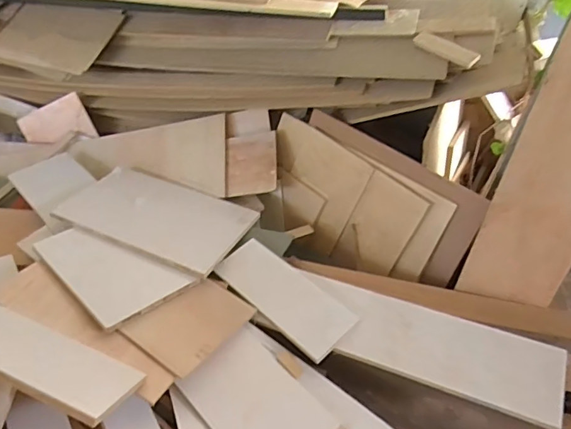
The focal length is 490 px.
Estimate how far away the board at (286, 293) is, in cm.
126.6
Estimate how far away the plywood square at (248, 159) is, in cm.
161.2
